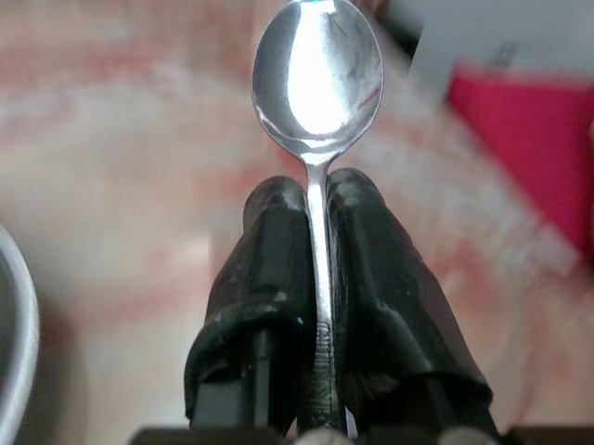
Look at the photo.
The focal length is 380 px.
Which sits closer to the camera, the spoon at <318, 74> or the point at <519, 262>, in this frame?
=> The spoon at <318, 74>
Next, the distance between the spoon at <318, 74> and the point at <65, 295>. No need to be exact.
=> Approx. 0.14 meters
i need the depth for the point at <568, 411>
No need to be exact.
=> Approx. 0.16 meters
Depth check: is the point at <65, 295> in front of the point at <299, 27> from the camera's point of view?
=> No
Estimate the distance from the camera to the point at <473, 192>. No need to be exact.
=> Approx. 0.25 meters
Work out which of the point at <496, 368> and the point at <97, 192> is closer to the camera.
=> The point at <496, 368>
